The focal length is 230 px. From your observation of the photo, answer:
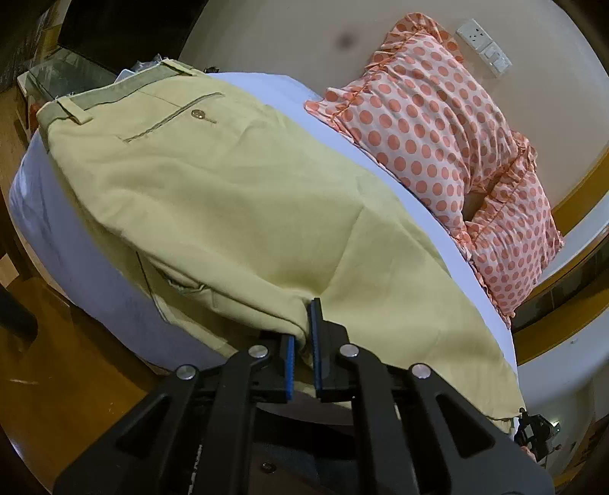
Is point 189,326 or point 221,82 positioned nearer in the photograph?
point 189,326

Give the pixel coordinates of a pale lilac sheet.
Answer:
(68, 262)

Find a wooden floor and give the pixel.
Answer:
(64, 380)

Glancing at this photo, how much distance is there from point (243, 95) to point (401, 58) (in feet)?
1.331

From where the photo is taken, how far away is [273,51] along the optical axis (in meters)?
0.480

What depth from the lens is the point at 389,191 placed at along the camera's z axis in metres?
0.293

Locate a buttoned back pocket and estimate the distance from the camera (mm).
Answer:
(171, 116), 132 mm

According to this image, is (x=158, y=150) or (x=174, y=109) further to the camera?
(x=174, y=109)

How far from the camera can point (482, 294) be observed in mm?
473

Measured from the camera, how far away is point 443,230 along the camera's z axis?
1.565 ft

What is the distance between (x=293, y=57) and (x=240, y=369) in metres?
0.702

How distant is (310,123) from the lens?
327 mm

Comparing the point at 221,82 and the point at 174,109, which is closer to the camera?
the point at 174,109

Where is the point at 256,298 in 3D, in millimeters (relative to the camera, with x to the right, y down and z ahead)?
(-19, 20, 95)

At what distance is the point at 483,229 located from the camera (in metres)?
0.507

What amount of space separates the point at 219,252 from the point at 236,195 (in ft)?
0.122

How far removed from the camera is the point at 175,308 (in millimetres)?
93

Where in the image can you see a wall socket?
(483, 53)

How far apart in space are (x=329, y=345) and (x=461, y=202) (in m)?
0.556

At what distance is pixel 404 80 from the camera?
1.192 ft

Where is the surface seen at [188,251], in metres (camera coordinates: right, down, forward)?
(-0.049, 0.001, 0.092)
